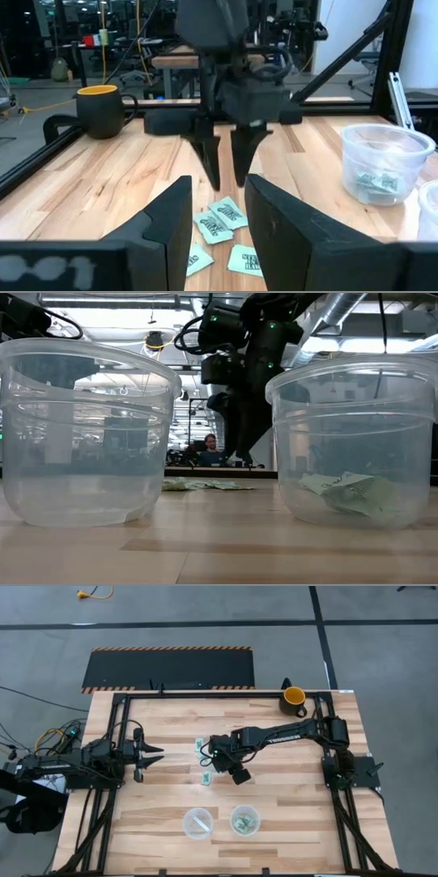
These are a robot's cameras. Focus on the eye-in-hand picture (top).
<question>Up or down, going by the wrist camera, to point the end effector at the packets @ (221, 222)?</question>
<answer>Down.</answer>
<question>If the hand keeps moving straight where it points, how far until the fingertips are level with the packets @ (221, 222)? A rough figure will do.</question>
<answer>About 8 inches.</answer>
